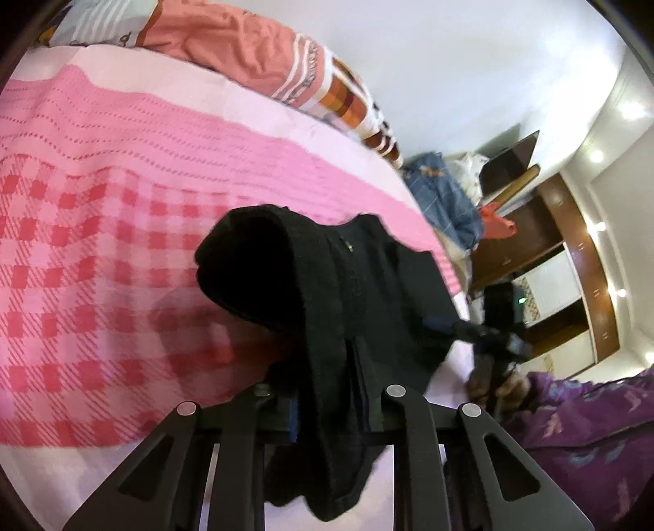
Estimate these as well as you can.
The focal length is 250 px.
Question: When you look at this picture and think about how far things are from the camera, which would you say is nearer, the surface at (399, 264) or the pants near (327, 311)?
Answer: the pants near (327, 311)

Question: dist the surface at (507, 456) to the surface at (199, 134)?
Answer: about 30.0 cm

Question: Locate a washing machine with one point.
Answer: not in the image

